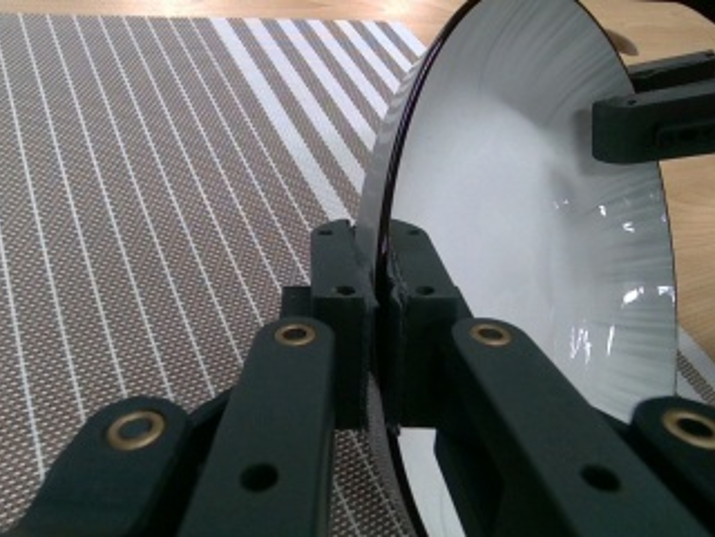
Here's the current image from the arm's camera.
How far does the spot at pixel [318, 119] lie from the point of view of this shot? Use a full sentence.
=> From the lens, the spot at pixel [318, 119] is about 26.3 cm away.
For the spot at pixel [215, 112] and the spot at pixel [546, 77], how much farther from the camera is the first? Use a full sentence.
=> The depth of the spot at pixel [215, 112] minus the depth of the spot at pixel [546, 77] comes out to 6.9 cm.
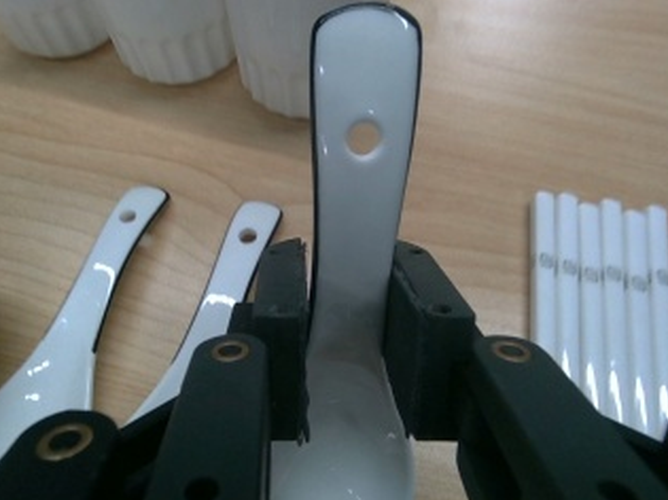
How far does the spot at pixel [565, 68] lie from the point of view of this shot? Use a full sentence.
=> From the lens, the spot at pixel [565, 68] is about 22.3 cm away.
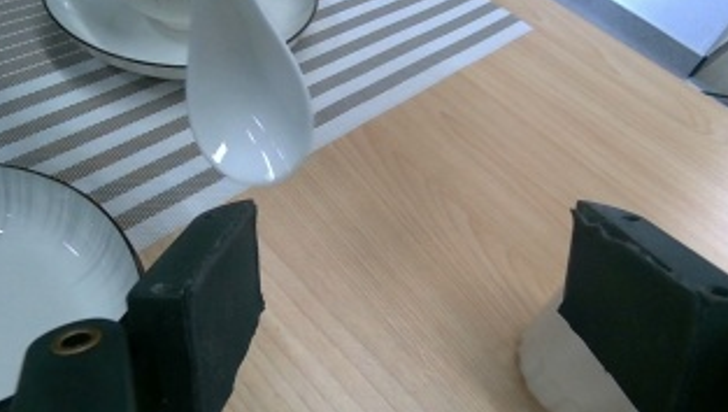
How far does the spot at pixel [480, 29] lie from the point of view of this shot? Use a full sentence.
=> From the lens, the spot at pixel [480, 29] is about 42.2 cm away.
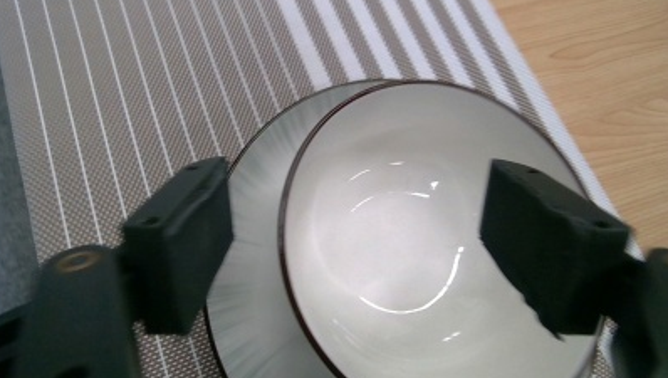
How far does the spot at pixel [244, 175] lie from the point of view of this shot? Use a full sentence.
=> From the lens, the spot at pixel [244, 175] is about 16.0 cm away.
